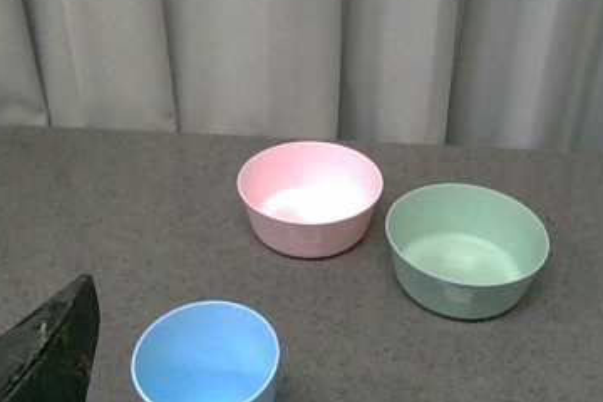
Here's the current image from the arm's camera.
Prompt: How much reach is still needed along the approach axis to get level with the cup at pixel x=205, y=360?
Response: 199 mm

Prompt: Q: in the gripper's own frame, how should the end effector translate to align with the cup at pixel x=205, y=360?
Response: 67 mm to the left / 237 mm down

